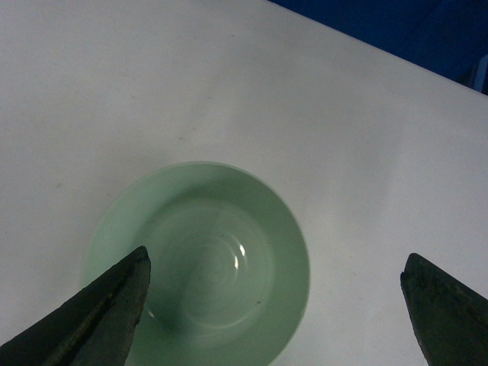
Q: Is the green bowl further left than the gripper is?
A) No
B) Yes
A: B) Yes
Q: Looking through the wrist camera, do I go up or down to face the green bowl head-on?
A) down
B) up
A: A) down
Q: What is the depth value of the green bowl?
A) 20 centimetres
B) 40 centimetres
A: A) 20 centimetres
